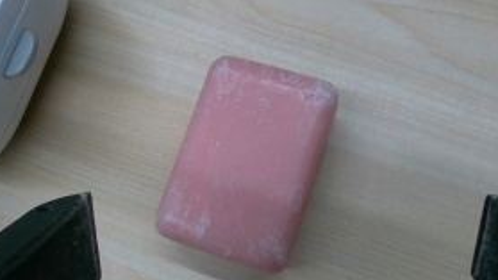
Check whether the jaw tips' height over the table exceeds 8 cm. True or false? False.
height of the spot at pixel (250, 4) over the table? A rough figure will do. 0 cm.
